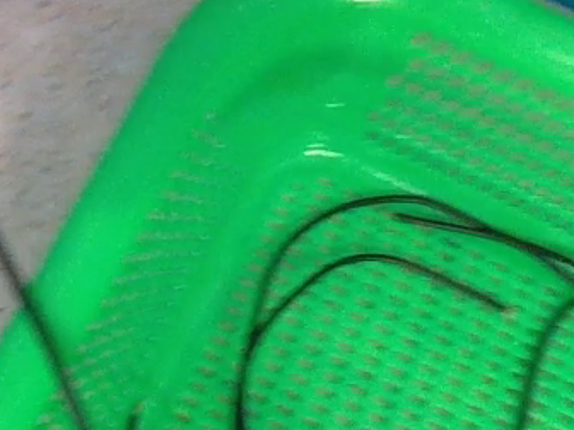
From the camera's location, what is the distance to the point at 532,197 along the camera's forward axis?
0.27 m

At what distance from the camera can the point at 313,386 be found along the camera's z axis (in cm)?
26.4

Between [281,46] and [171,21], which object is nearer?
[281,46]

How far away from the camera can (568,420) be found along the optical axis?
0.27m

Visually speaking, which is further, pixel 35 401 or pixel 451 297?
pixel 451 297

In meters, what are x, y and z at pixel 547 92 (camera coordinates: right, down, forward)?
(0.083, -0.039, 0.218)

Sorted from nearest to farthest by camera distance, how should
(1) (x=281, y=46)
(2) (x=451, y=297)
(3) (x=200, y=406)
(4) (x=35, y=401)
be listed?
1. (4) (x=35, y=401)
2. (1) (x=281, y=46)
3. (3) (x=200, y=406)
4. (2) (x=451, y=297)

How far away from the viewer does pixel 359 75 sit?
23.6 cm

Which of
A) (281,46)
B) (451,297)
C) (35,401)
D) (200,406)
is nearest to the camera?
(35,401)

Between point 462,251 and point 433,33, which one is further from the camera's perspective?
point 462,251

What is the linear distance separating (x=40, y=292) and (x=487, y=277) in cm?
18.6

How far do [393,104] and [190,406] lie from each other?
5.46 inches

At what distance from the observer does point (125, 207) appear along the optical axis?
0.594 feet

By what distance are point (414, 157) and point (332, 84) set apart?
2.14 inches

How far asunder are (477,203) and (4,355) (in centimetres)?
19.5

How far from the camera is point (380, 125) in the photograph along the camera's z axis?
0.865 feet

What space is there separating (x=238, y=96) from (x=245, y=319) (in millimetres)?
100

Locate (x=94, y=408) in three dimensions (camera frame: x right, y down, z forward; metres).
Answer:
(-0.064, 0.065, 0.217)

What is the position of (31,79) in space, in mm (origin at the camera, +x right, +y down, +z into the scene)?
(-111, -59, 283)

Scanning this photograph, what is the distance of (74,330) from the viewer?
0.576ft

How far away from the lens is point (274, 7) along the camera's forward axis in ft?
0.64

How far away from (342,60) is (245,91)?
0.129 feet

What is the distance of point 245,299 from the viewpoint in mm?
267
